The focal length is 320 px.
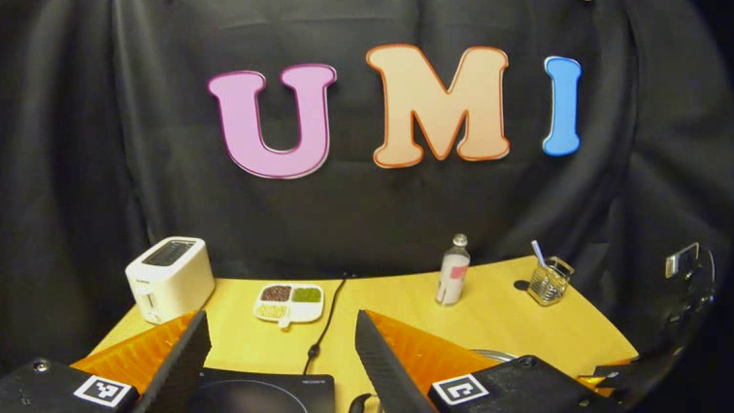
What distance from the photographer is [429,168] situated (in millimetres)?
733

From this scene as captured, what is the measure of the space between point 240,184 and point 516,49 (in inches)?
32.19

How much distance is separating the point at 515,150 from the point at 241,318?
81.5 centimetres

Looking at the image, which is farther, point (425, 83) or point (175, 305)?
point (425, 83)

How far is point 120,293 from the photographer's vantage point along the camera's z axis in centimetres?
56.8

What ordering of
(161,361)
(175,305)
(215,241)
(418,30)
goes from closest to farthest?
(161,361)
(175,305)
(418,30)
(215,241)

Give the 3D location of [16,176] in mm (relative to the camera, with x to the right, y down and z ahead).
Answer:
(-607, -41, 281)

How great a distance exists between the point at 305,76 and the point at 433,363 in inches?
26.60

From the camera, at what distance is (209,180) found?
688 mm

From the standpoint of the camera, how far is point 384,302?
0.734 meters

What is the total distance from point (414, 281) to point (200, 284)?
21.74 inches

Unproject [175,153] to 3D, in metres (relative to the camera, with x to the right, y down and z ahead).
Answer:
(-0.468, -0.147, 0.649)

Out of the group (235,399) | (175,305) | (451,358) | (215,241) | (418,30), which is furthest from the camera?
(215,241)

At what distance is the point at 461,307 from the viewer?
0.702 m

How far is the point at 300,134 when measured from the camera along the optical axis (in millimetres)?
677

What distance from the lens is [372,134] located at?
2.269 feet

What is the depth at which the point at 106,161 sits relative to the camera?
0.557 m

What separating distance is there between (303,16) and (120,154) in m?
0.625

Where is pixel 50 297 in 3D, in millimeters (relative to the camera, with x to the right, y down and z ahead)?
(-577, 233, 337)

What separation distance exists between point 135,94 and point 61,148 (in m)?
0.270

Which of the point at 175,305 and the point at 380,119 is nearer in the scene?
the point at 175,305

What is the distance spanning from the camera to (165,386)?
0.072 m

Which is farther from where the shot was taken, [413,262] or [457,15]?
[413,262]
